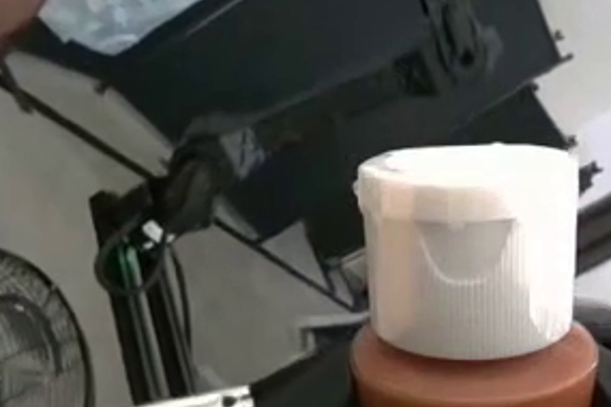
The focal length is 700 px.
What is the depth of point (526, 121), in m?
3.438
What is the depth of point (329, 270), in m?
3.739
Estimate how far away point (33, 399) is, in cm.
101.1
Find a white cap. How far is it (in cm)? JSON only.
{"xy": [468, 208], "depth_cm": 8.1}
